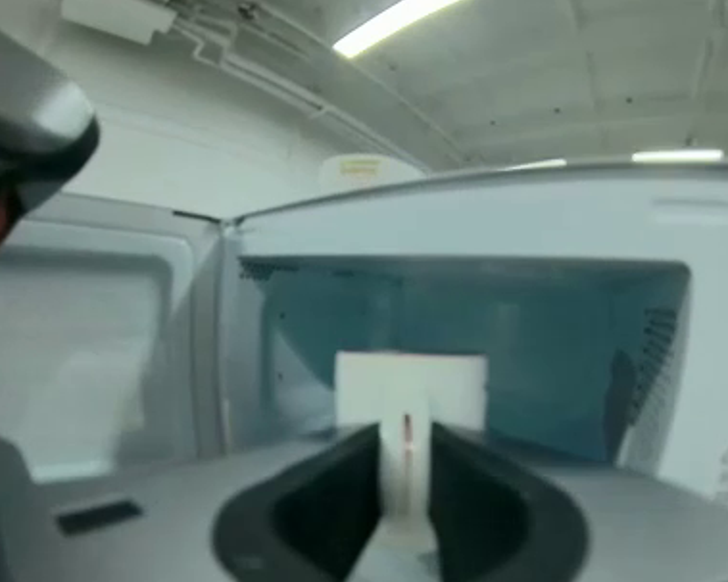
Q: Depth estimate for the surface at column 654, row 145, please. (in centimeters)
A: ~284.7 cm
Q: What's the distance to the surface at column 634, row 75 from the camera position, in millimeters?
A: ~2050 mm
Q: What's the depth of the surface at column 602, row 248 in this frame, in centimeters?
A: ~7.7 cm
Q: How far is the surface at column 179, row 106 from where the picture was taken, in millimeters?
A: ~2305 mm
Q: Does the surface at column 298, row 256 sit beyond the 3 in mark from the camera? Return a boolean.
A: True
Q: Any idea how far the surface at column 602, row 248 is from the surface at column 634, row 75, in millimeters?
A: ~4492 mm
